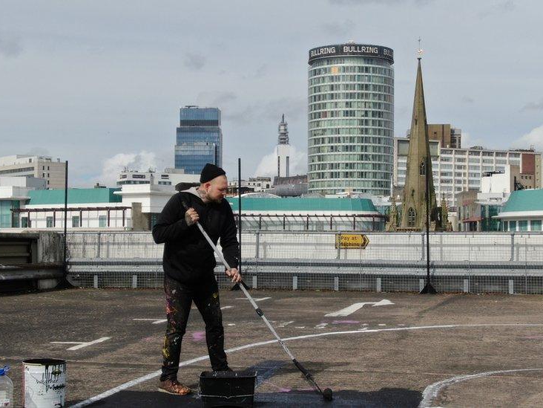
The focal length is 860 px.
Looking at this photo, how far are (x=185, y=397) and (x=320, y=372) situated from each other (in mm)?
2014

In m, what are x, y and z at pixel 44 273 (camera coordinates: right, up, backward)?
(-6.39, -1.95, -24.44)

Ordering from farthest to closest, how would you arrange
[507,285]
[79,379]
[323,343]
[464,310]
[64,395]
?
[507,285], [464,310], [323,343], [79,379], [64,395]

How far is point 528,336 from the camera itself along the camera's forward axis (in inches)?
524

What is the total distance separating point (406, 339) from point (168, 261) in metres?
5.38

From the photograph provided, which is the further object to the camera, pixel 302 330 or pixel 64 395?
pixel 302 330

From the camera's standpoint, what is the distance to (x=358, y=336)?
1341cm

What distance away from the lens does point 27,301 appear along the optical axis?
20.3 metres

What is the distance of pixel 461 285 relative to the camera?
24.1 metres

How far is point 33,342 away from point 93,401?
4622mm

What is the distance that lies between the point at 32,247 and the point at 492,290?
527 inches

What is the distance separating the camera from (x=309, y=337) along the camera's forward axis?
1334cm

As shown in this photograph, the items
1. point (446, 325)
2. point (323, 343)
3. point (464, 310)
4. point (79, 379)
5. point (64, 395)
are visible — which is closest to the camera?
point (64, 395)

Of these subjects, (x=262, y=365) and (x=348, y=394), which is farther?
(x=262, y=365)

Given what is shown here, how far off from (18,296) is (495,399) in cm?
1618

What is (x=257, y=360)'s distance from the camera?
35.5ft

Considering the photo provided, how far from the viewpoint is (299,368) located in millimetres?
9136

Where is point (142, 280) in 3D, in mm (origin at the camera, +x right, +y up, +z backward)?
(-3854, -2278, -25679)

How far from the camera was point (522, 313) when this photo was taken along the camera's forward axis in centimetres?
1729

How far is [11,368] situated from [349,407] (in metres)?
4.33

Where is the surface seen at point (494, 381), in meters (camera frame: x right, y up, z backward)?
(2.44, -1.94, -9.27)

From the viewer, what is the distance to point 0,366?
10.3 meters

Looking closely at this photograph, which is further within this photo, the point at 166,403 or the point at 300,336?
the point at 300,336
